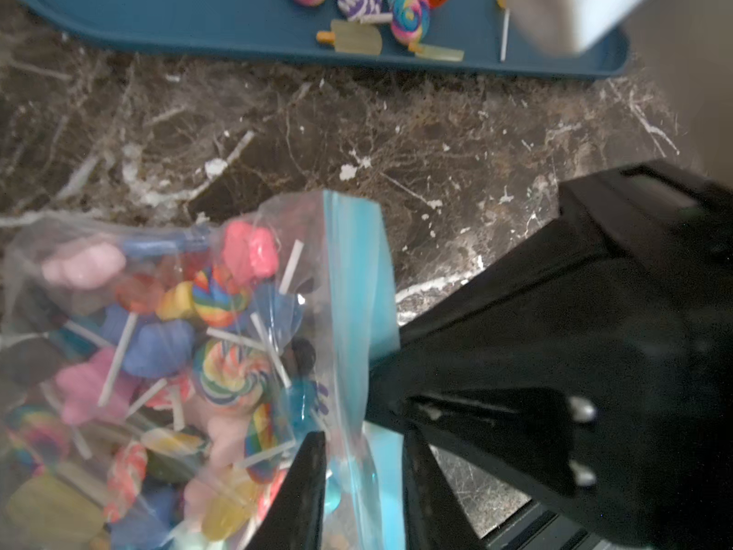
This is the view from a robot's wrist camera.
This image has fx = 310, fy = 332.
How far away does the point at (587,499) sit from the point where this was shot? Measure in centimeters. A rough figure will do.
7 cm
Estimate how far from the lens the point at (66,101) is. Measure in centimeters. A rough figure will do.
12 cm
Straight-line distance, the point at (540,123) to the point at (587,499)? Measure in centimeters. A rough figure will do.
22 cm
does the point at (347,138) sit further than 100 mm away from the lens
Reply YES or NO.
YES
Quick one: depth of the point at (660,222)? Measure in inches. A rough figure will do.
3 in
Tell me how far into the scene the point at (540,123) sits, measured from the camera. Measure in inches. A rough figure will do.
9 in
